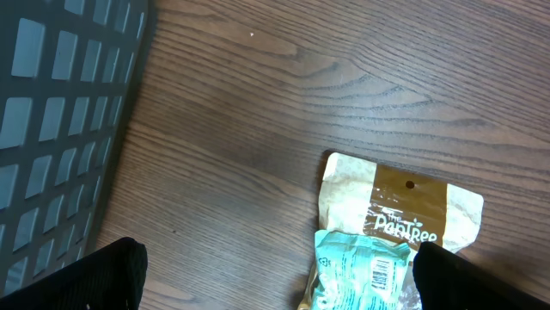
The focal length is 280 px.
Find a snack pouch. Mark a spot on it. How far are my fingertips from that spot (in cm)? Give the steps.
Where the fingertips would meet: at (273, 254), depth ≈ 9.5 cm
Snack pouch: at (362, 265), depth ≈ 23.6 cm
Forward = object depth − fingertip depth = 23.6 − 9.5 = 14.1 cm
Right of the fingertips ≈ 7.4 cm
Down from the fingertips ≈ 5.9 cm
Distance = √(forward² + right² + down²) = √(14.1² + 7.4² + 5.9²) = 17.0 cm
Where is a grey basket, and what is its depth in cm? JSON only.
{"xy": [73, 51], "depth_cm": 15.2}
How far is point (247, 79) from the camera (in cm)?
26.3
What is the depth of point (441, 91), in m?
0.254
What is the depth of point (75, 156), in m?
0.191
